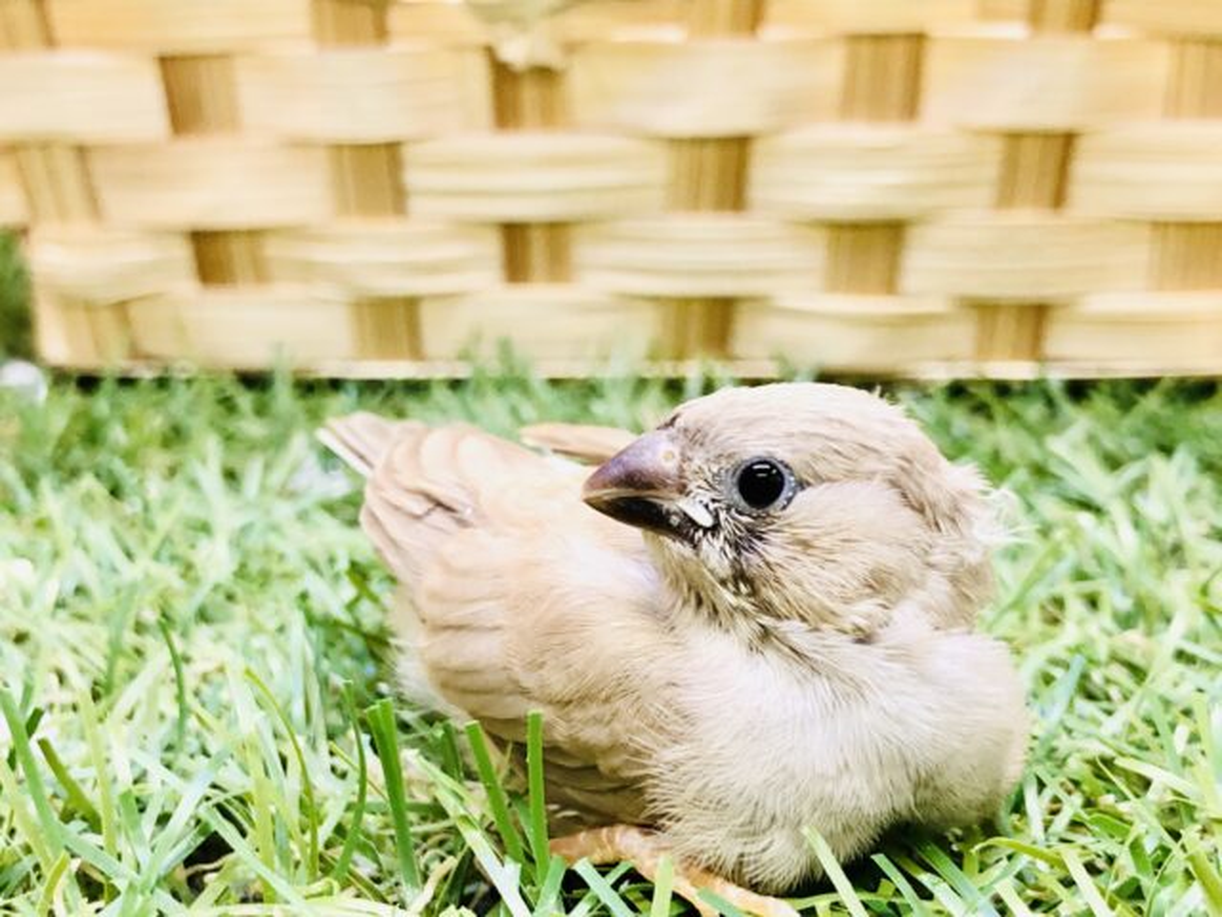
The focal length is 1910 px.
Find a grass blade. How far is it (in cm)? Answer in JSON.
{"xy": [361, 791], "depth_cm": 12.2}
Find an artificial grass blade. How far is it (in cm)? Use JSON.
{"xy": [394, 789], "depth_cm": 12.0}
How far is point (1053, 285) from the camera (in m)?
0.174
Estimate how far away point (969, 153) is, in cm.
16.6
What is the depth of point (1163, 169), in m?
0.166
